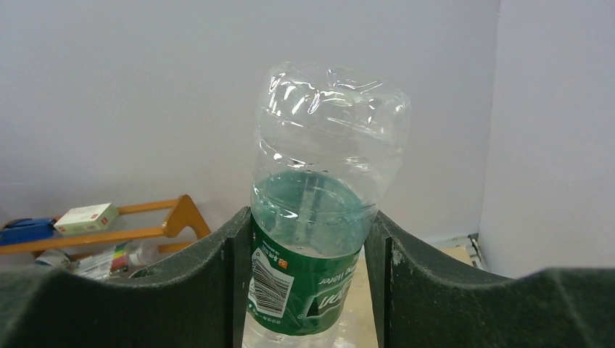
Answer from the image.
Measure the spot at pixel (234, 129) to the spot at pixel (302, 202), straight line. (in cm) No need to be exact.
Straight line: 56 cm.
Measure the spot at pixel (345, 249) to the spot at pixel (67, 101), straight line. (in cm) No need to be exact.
Straight line: 73 cm.
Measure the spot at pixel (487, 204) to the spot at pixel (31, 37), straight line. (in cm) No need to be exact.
Straight line: 97 cm.
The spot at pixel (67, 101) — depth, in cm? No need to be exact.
I'd estimate 62 cm.
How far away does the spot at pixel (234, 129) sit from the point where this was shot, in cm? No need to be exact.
Looks like 64 cm.
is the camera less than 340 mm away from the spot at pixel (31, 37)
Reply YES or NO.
NO.
